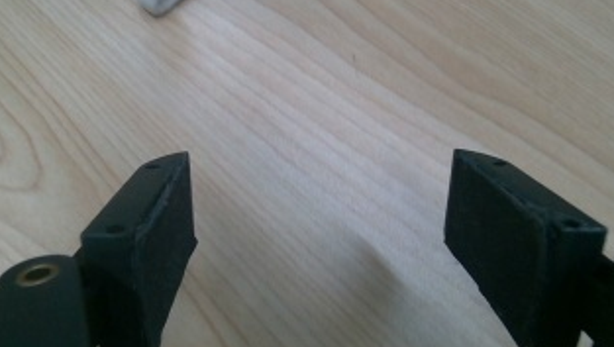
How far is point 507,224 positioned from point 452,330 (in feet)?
0.176

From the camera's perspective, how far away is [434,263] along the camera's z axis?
127 mm

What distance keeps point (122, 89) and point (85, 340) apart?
10.1 cm

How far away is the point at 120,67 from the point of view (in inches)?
5.34

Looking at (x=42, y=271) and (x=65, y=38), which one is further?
(x=65, y=38)

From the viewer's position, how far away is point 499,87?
0.519 ft

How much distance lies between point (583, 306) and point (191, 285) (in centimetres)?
8.6

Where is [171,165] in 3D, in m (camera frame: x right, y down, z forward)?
(-0.027, -0.002, 0.085)

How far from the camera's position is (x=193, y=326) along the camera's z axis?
110 mm

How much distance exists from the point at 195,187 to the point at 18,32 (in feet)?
0.271

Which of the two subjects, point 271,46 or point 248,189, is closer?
point 248,189

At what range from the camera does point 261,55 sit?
14.7 centimetres

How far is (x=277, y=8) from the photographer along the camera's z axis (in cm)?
15.6

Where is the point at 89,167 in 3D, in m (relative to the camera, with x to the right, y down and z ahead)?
(-0.064, -0.002, 0.121)

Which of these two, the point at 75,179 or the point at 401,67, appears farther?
the point at 401,67

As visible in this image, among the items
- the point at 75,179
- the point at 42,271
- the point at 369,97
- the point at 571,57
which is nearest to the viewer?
the point at 42,271

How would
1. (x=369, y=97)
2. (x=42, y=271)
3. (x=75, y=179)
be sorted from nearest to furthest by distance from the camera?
1. (x=42, y=271)
2. (x=75, y=179)
3. (x=369, y=97)

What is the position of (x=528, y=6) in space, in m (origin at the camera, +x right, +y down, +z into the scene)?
(0.093, -0.070, 0.179)

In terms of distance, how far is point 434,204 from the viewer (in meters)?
0.135

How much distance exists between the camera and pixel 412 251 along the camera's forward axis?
0.418 feet

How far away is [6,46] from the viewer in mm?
132

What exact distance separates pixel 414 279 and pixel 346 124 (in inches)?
2.05

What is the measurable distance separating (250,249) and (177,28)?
3.25 inches
